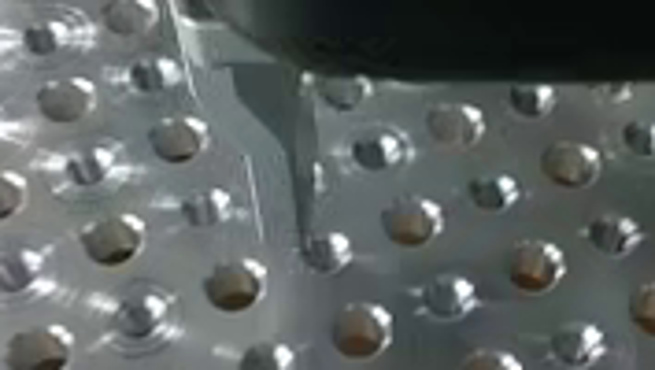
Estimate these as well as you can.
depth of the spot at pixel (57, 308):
16.7 cm
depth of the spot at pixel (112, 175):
18.0 cm
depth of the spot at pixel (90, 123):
18.5 cm
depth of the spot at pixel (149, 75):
19.1 cm
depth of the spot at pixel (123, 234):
17.7 cm
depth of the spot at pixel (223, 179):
17.9 cm
